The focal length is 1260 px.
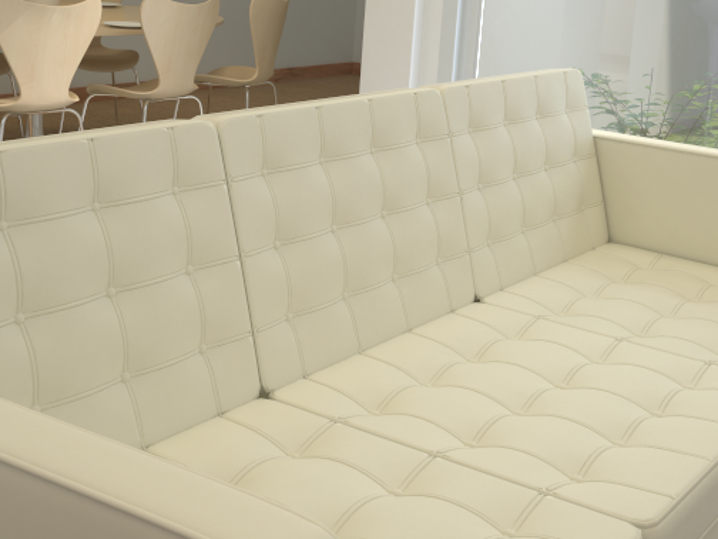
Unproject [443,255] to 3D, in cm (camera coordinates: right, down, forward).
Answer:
(19, -3, 281)

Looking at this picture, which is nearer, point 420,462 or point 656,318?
point 420,462

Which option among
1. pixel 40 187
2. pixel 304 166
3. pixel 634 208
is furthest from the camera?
pixel 634 208

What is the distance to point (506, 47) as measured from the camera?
5.28m

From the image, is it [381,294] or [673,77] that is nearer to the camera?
[381,294]

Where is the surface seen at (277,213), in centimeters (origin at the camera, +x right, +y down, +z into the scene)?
(-15, -10, 233)

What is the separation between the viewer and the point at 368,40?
216 inches

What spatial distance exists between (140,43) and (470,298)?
6021mm

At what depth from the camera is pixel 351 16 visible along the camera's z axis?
10.4m

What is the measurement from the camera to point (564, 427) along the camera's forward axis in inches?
88.2

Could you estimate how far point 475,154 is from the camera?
2948 millimetres

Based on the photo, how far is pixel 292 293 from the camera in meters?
2.36

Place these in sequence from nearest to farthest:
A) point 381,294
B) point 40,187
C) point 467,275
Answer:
point 40,187, point 381,294, point 467,275

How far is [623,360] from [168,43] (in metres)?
3.38

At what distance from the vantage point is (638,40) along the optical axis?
4.95m

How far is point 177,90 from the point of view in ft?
18.4

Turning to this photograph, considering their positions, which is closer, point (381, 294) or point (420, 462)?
point (420, 462)

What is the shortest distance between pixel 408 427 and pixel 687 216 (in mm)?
1508

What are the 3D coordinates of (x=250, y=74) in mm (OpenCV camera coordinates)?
(-564, -1005, 6492)

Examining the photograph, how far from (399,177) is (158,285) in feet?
2.49

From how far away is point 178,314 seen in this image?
2.11m

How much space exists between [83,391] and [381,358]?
72cm

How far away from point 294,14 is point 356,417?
7.88 m
